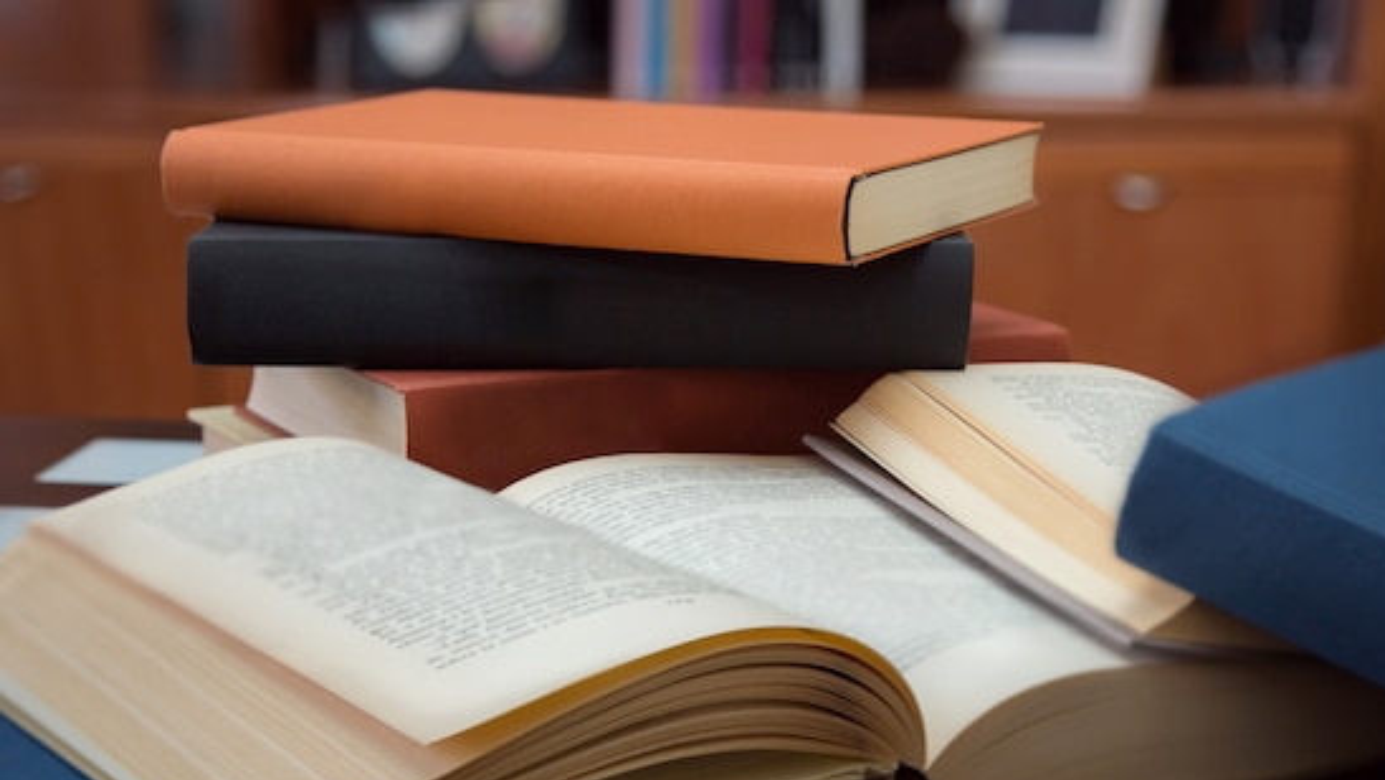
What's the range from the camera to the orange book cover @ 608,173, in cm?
Approx. 77.1 cm
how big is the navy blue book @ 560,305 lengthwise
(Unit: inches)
Approx. 7.9 in
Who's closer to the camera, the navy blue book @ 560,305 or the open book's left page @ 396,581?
The open book's left page
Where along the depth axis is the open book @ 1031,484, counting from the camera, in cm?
Approx. 72.9 cm
